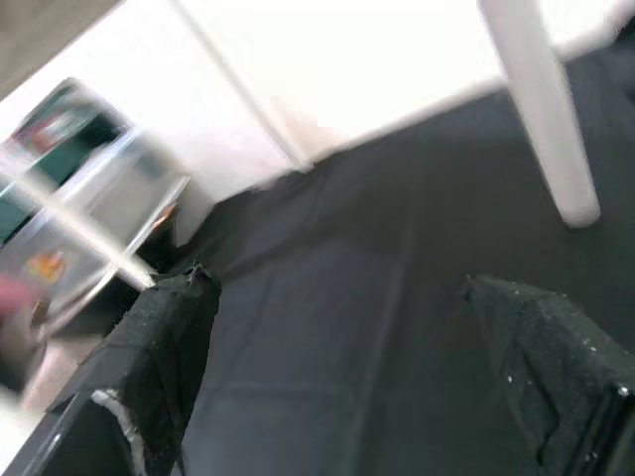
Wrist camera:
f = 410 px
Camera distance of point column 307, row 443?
Maybe 319mm.
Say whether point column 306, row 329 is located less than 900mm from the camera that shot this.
yes
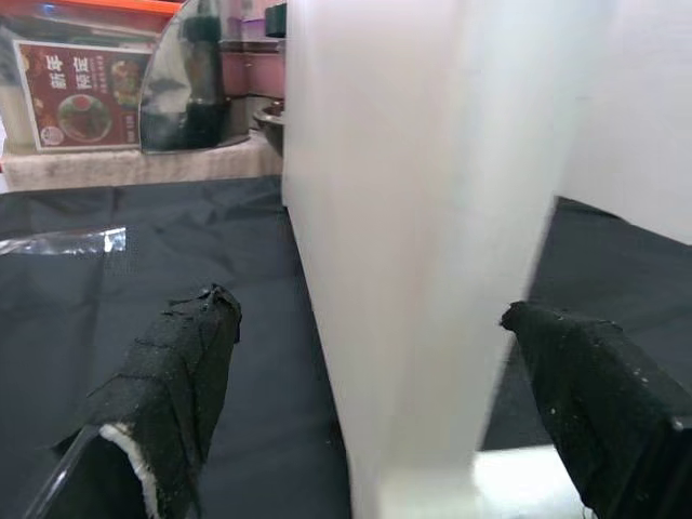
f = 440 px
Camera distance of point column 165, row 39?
Maybe 821mm.
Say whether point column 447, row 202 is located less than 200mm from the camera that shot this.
yes
